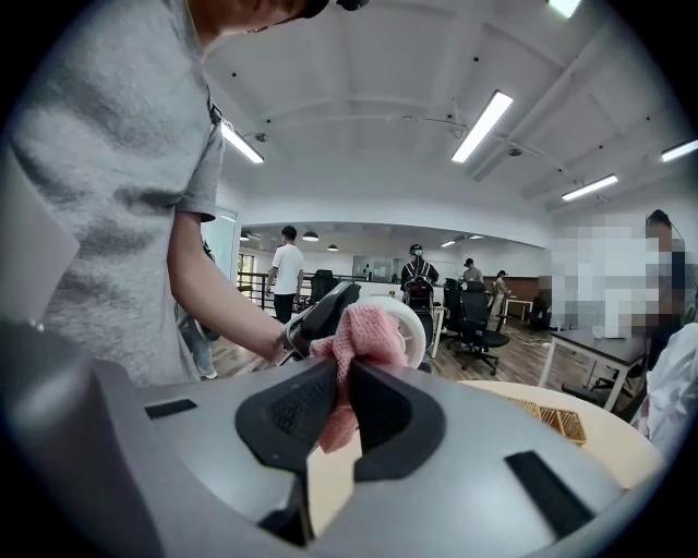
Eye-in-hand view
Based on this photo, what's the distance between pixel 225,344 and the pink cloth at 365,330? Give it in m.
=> 2.84
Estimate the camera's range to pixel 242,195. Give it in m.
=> 3.52
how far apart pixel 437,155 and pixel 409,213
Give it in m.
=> 1.36
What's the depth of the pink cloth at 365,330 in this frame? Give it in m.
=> 0.10
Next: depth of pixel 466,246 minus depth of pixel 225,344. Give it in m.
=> 2.33
